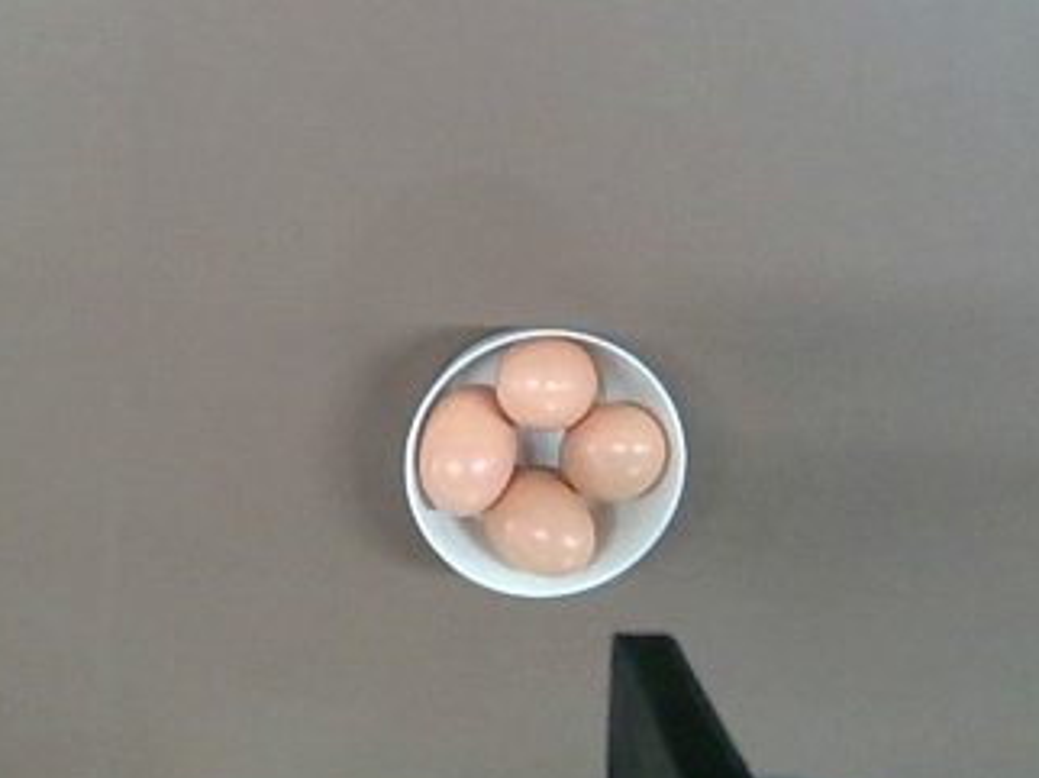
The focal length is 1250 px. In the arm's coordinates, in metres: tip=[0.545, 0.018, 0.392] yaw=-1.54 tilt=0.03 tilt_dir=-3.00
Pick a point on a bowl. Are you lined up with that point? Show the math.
Bowl: pixel (546, 463)
Where the gripper would land: (301, 213)
Offset right in the image ≈ 0.107 m
Offset up in the image ≈ -0.109 m
Image right, in the arm's axes = (cos(yaw), sin(yaw)) = (cos(-1.54), sin(-1.54)) = (0.031, -1.000)
Image up, in the arm's axes = (-sin(yaw), cos(yaw)) = (1.000, 0.031)
Move = offset right × image right + offset up × image up = 0.107 × (0.031, -1.000) + (-0.109) × (1.000, 0.031) = (-0.106, -0.110) m
Target = tip + move = (0.545, 0.018) + (-0.106, -0.110) = (0.439, -0.092) m
Distance to move = √((-0.106)² + (-0.110)²) = 0.153 m
Lined up (within 0.02 m)? 0.153 ≥ 0.02, so no
